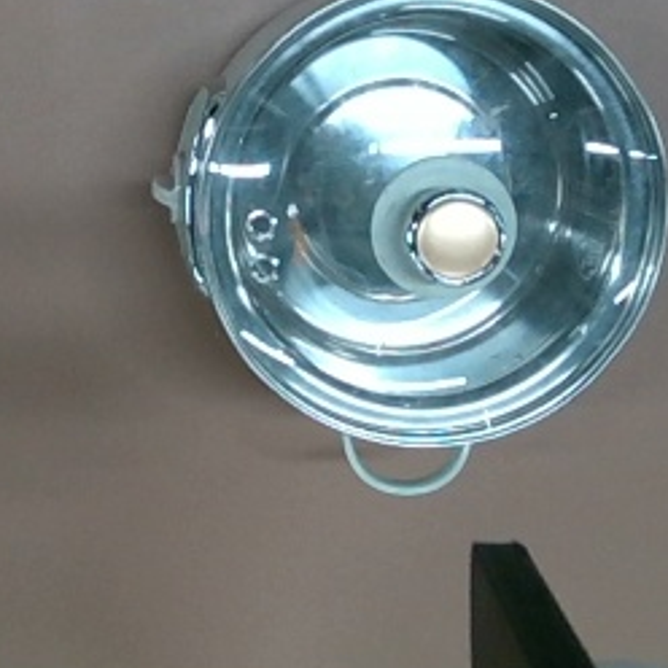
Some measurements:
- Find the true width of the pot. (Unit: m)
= 0.240
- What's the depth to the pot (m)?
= 0.489
